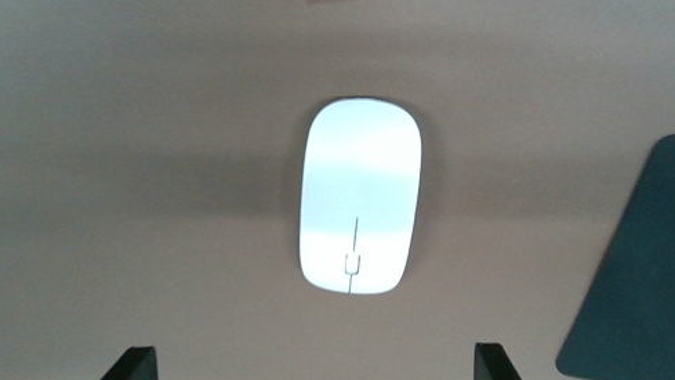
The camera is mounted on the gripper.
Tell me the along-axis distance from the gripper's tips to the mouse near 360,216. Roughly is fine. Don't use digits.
Twelve centimetres
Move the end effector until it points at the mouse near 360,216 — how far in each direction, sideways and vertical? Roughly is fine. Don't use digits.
One centimetre right; two centimetres up
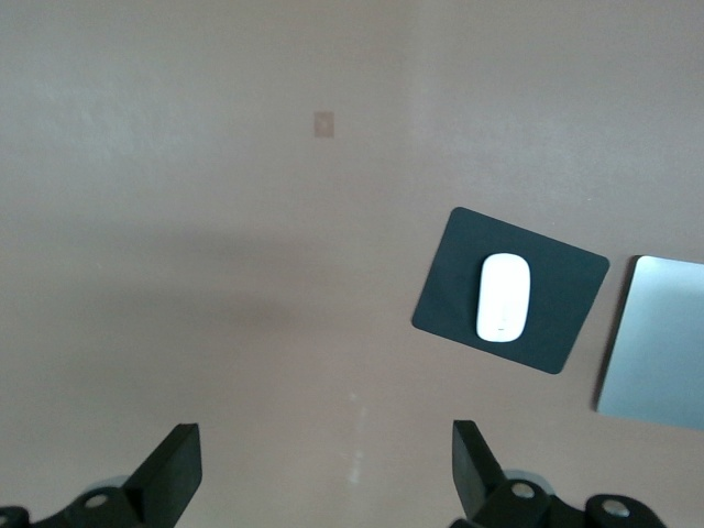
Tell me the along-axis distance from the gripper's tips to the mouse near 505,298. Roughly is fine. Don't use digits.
Thirty-five centimetres
